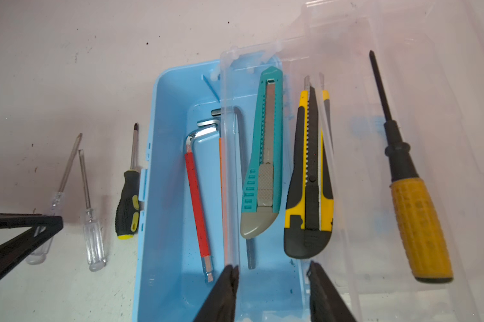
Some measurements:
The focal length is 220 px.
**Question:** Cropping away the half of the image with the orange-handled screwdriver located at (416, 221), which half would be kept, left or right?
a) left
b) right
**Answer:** a)

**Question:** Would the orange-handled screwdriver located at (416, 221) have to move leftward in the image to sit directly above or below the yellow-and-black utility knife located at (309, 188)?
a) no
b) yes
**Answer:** b)

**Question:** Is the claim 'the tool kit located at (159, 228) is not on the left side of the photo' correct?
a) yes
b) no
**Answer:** b)

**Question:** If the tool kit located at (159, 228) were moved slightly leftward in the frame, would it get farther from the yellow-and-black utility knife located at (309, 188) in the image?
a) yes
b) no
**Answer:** a)

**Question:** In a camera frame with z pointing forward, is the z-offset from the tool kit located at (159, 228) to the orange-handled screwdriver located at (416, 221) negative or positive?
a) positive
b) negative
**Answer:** b)

